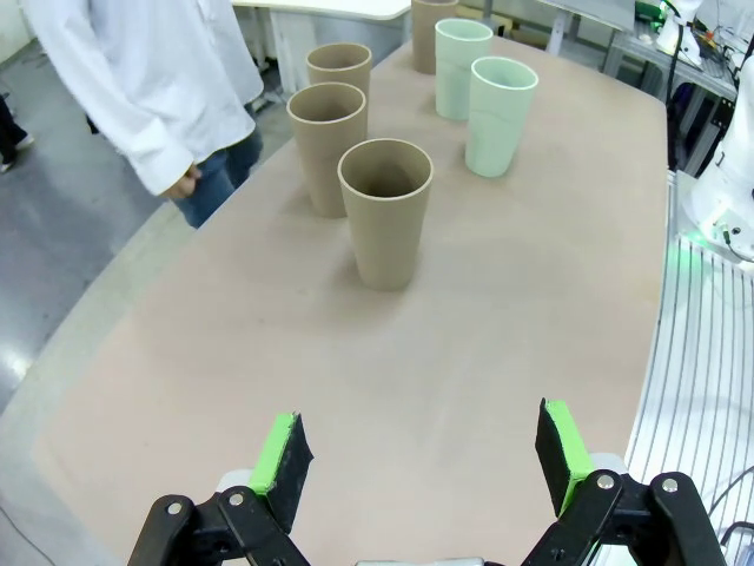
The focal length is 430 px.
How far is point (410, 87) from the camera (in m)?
0.746
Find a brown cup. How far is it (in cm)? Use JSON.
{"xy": [321, 129], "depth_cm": 42.7}
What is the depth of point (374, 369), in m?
0.446
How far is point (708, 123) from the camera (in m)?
1.436
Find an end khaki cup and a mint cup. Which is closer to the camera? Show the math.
End khaki cup: pixel (385, 173), depth ≈ 43.6 cm
Mint cup: pixel (485, 152), depth ≈ 57.0 cm
Comparison: 43.6 < 57.0
Answer: end khaki cup
